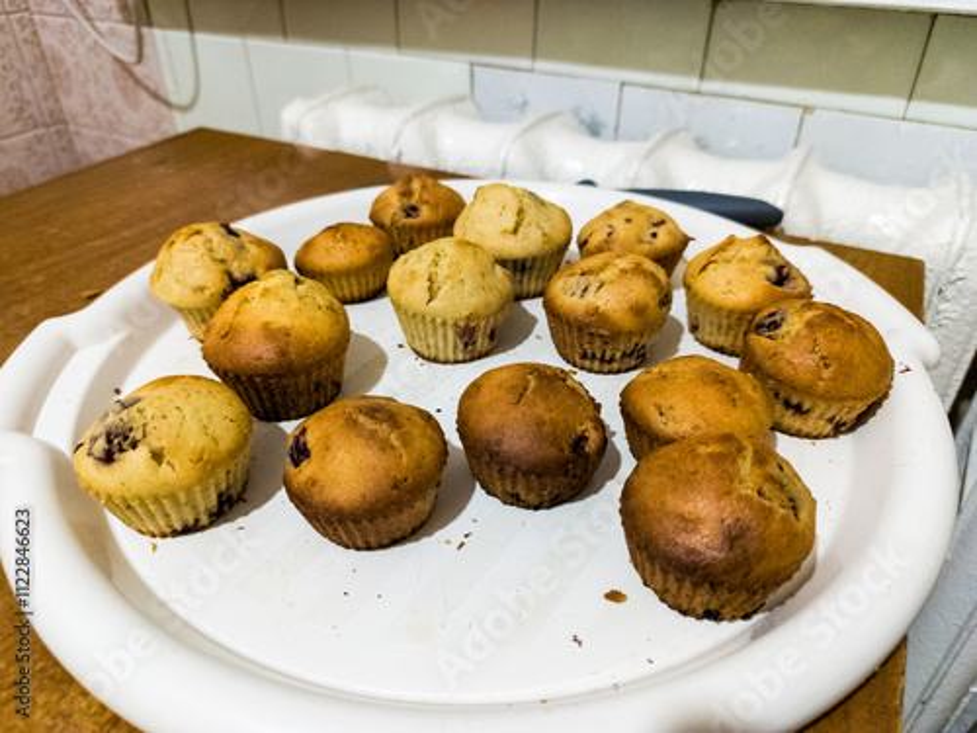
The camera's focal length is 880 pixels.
Compared to 2in, is the muffin seen at column 716, row 524 wider? (yes/no)
Answer: yes
The white wall tile seen at column 710, row 122 — how long is it? Reply in plain English.
Answer: The actual length of the white wall tile seen at column 710, row 122 is close to 5.2in.
how far away is the muffin seen at column 716, row 524 from the camera in this shot
Reply in plain English.
Answer: Seen from the camera, the muffin seen at column 716, row 524 lies at a depth of 13.6in.
depth from camera for the white wall tile seen at column 710, row 122
Reply in plain English.
Answer: The distance between the lens and the white wall tile seen at column 710, row 122 is 26.1in.
